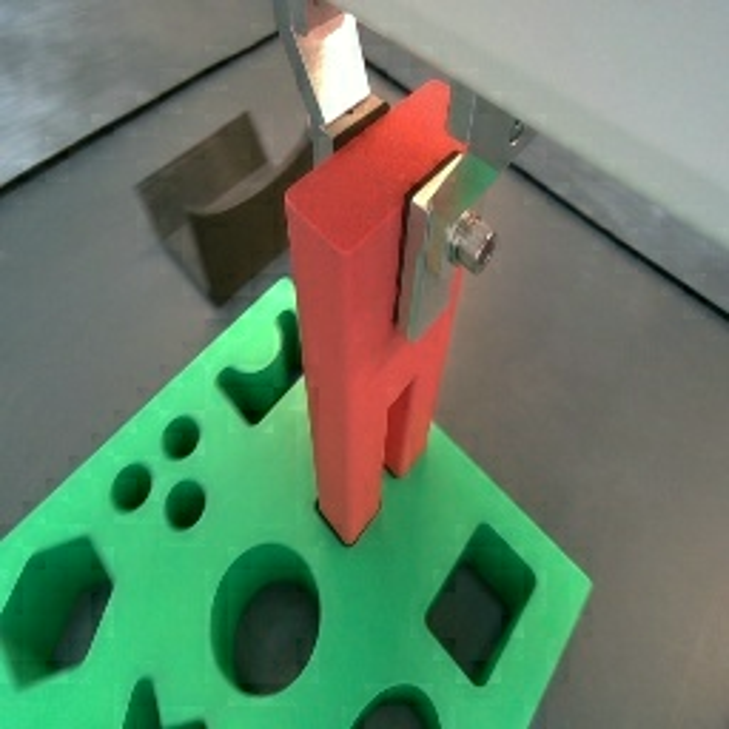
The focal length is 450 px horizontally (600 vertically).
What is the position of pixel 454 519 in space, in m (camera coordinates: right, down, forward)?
(0.051, 0.059, 0.232)

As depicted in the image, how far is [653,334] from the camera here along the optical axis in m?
0.35

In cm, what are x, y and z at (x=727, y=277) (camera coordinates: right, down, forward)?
(29.6, -5.4, 35.1)

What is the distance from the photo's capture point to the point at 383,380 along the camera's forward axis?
0.511 ft

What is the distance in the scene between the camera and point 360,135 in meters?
0.13

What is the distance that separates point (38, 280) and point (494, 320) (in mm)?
376

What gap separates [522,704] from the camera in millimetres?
195

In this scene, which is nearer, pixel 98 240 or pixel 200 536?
pixel 200 536

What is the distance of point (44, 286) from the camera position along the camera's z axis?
36.6 centimetres

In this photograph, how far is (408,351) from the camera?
0.16 metres

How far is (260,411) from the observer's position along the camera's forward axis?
0.978 feet

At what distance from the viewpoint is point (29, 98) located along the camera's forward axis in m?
0.42

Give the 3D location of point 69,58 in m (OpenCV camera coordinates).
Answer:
(-0.279, -0.226, 0.431)

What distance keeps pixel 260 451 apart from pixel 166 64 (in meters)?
0.40

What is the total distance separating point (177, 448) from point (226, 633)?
84mm

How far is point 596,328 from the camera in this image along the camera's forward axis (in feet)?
1.15

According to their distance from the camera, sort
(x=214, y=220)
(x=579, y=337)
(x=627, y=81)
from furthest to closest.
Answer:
(x=579, y=337) > (x=214, y=220) > (x=627, y=81)

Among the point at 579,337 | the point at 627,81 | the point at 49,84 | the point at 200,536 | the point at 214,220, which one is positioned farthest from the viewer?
the point at 49,84

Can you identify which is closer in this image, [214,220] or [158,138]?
[214,220]

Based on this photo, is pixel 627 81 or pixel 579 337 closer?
pixel 627 81

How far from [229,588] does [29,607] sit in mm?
102

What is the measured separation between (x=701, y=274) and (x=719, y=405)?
8.9 cm

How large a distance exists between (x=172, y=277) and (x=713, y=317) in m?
0.44
